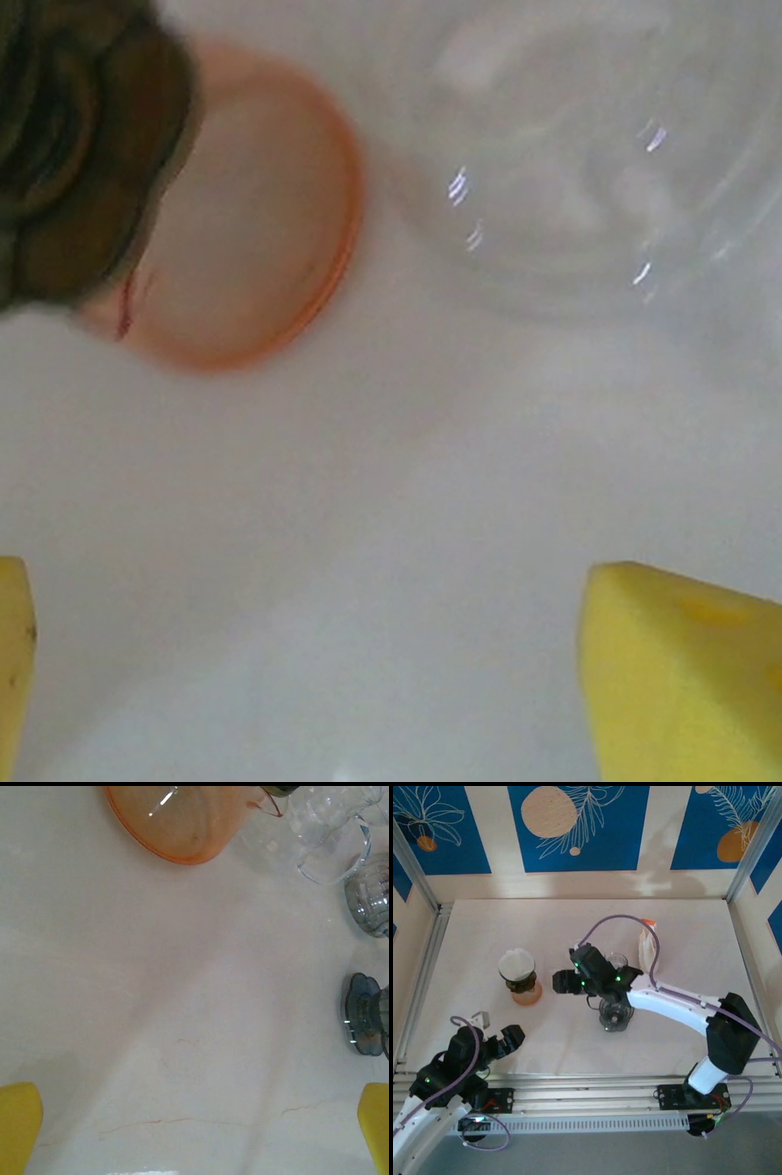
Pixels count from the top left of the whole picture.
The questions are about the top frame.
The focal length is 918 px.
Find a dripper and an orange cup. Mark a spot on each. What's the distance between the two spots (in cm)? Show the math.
Dripper: pixel (31, 126), depth ≈ 21.1 cm
Orange cup: pixel (254, 243), depth ≈ 29.6 cm
Offset in the image plane ≈ 5.4 cm
Depth offset = 29.6 - 21.1 = 8.5 cm
Total distance = √(offset in the image plane² + depth offset²) = √(5.4² + 8.5²) = 10.1 cm
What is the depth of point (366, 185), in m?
0.282
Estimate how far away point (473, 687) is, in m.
0.239
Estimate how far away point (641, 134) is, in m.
0.246
